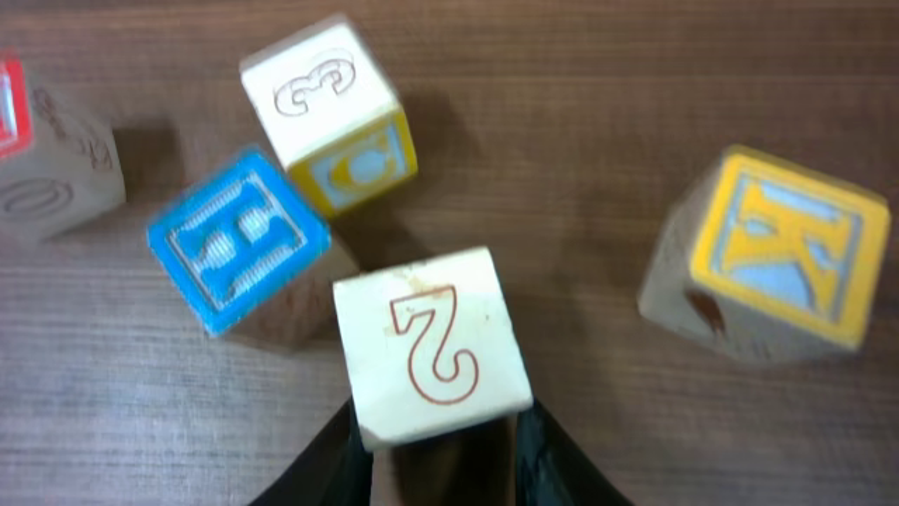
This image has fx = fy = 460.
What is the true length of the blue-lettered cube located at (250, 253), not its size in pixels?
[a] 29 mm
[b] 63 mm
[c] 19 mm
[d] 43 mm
[d] 43 mm
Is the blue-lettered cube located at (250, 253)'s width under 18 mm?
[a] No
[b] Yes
[a] No
